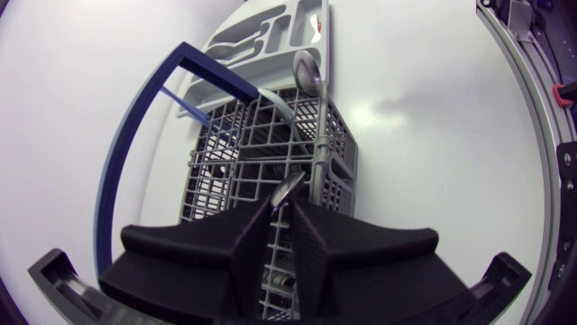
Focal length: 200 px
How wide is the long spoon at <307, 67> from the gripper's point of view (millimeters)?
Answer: 19
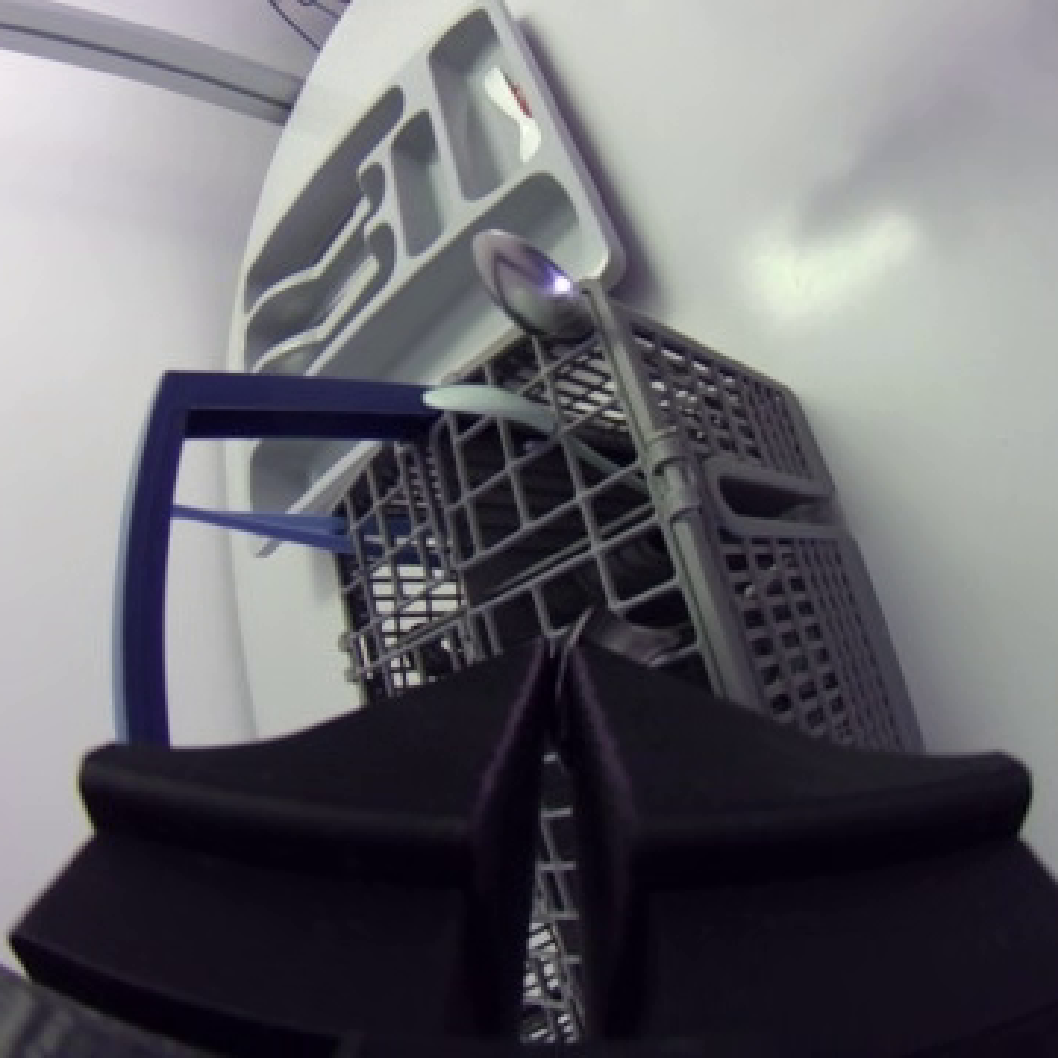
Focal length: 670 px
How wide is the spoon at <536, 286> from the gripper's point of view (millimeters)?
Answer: 18
